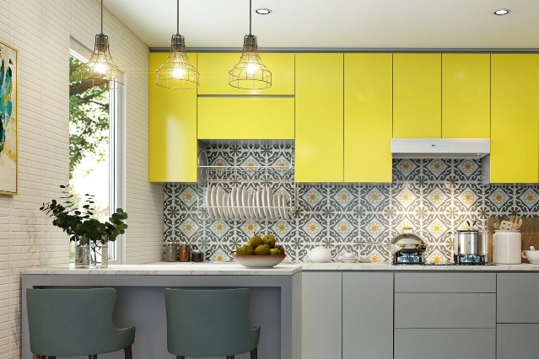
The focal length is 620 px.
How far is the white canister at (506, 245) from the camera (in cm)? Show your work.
Endpoints: (506, 230), (506, 264)
Real span ≈ 27.3 cm
Apparent span = 264 - 230 = 34 px
Depth = focal length × real span / apparent span = 620 × 27.3 / 34 = 497.8 cm
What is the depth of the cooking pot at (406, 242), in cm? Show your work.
Endpoints: (391, 243), (425, 243)
Real span ≈ 26.5 cm
Apparent span = 425 - 391 = 34 px
Depth = focal length × real span / apparent span = 620 × 26.5 / 34 = 483.2 cm
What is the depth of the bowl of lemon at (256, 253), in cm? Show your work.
Endpoints: (232, 256), (286, 256)
Real span ≈ 27.6 cm
Apparent span = 286 - 232 = 54 px
Depth = focal length × real span / apparent span = 620 × 27.6 / 54 = 316.9 cm
